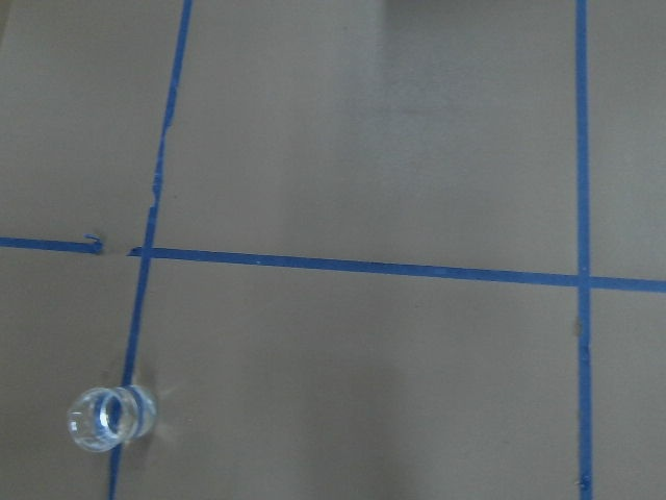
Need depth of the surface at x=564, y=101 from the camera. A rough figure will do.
18 in.
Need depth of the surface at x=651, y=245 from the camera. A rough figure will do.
16 in.
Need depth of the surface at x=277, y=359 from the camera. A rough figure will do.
18 in.
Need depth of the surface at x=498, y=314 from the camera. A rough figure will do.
17 in.
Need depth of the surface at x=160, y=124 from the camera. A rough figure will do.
20 in.
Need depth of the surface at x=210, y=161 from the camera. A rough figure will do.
19 in.
